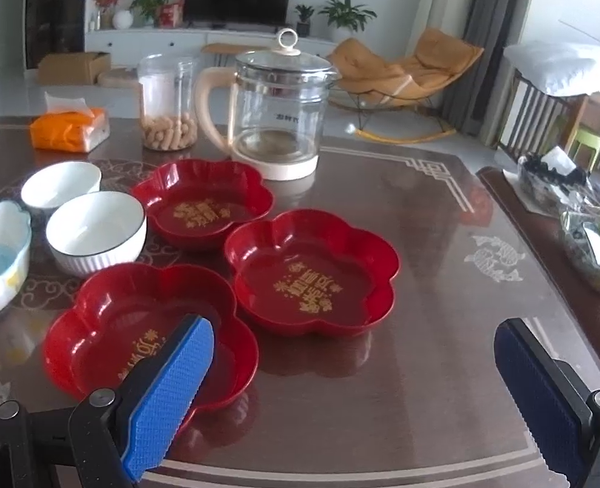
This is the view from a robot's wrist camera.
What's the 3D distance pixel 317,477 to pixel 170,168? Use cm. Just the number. 41.3
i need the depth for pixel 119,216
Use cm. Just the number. 38.4
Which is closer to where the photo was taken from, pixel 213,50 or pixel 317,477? pixel 317,477
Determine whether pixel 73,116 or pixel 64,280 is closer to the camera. pixel 64,280
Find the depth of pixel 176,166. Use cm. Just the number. 49.1
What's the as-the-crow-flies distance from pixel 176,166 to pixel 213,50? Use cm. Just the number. 241.2
